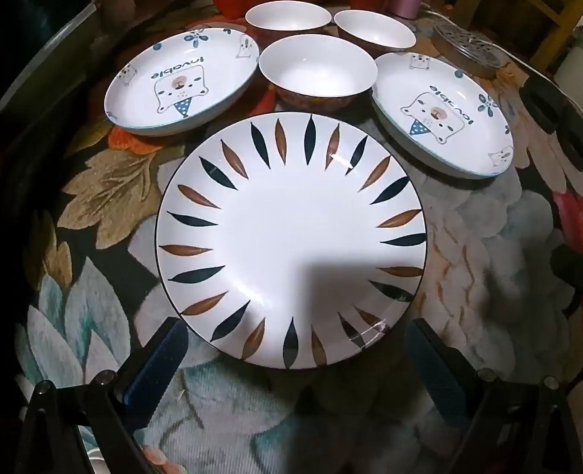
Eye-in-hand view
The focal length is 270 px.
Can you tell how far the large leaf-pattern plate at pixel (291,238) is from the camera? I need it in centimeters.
I'd say 21.0 cm.
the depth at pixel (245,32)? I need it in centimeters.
Roughly 30.9 cm.
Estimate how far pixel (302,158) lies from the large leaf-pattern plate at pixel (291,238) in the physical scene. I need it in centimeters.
Close to 7.2 cm.
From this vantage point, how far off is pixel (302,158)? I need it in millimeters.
224 mm, roughly.
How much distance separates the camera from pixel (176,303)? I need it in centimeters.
The depth is 16.1 cm.
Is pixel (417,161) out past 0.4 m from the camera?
no
